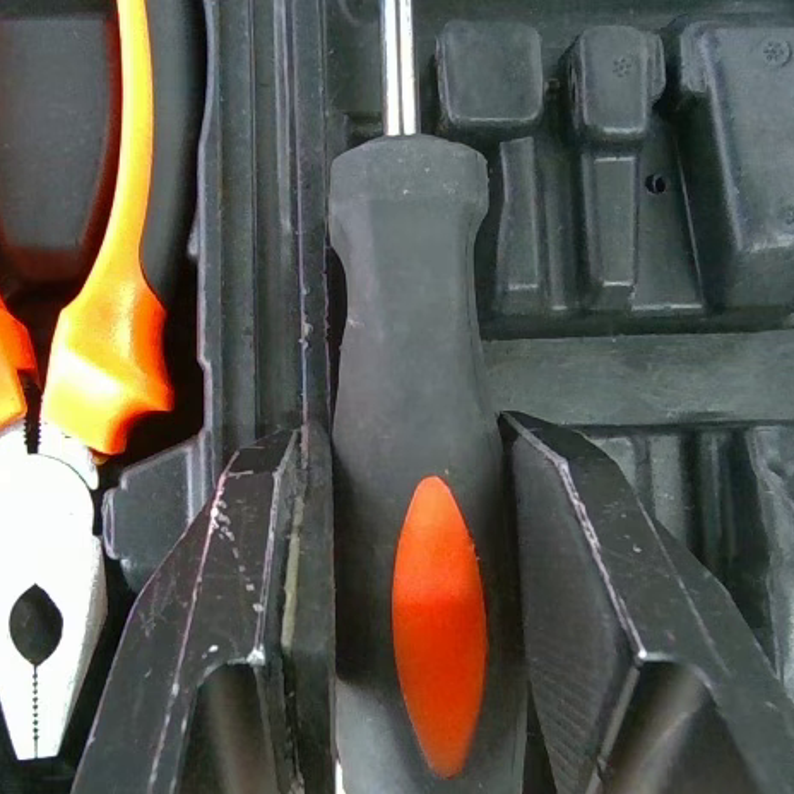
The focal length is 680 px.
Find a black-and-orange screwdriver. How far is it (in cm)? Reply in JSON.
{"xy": [411, 515], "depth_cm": 7.9}
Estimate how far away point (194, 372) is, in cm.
11.4
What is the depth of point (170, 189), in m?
0.108
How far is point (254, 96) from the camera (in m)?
0.108
